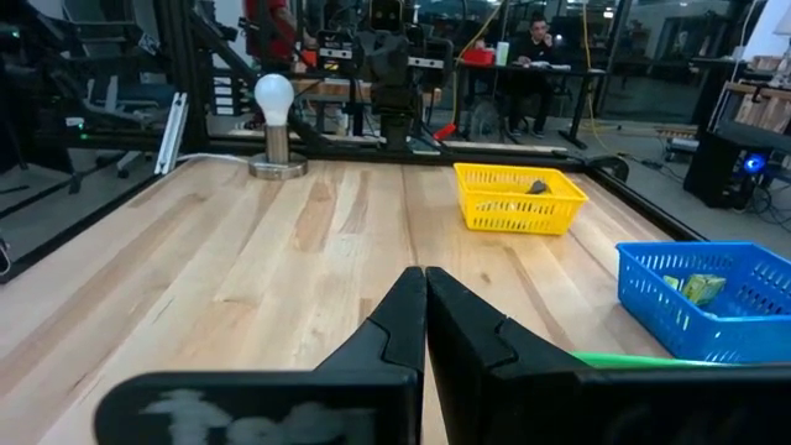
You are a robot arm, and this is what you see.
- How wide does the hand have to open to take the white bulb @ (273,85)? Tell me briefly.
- My estimate is 55 millimetres.
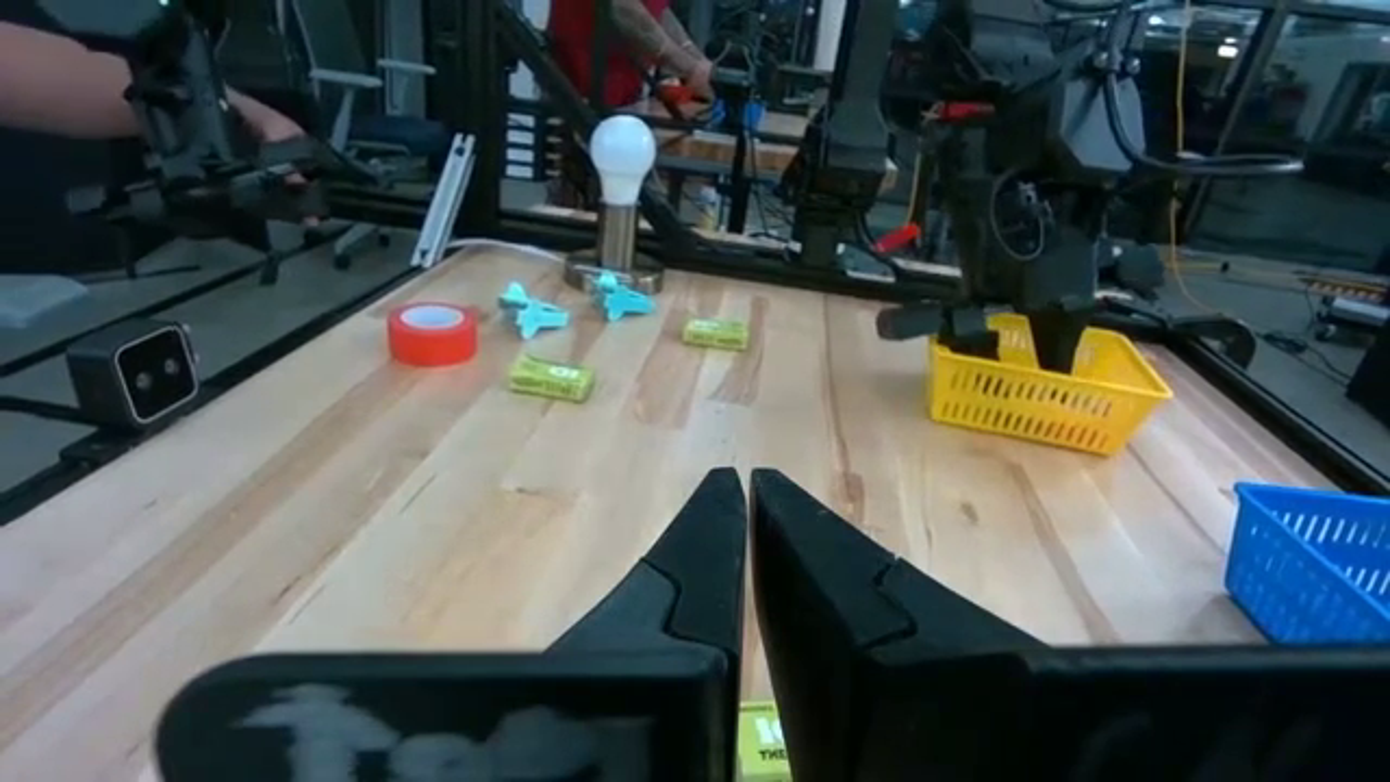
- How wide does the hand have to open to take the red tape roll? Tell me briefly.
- My estimate is 57 millimetres.
